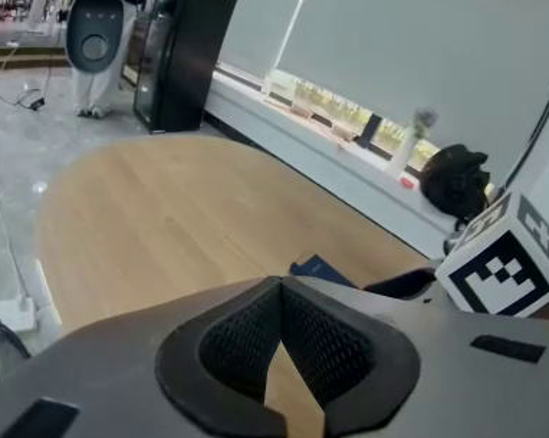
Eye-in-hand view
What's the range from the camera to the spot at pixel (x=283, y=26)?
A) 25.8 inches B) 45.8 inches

B) 45.8 inches

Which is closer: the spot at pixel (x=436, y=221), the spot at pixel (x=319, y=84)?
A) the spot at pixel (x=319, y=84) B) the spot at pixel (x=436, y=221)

B) the spot at pixel (x=436, y=221)

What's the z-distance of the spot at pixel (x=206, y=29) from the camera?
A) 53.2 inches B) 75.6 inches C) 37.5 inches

C) 37.5 inches

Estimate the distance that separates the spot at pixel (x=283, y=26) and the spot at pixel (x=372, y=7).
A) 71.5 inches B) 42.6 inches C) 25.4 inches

C) 25.4 inches

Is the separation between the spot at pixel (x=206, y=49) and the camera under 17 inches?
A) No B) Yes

A) No

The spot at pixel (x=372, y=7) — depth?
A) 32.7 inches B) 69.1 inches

A) 32.7 inches

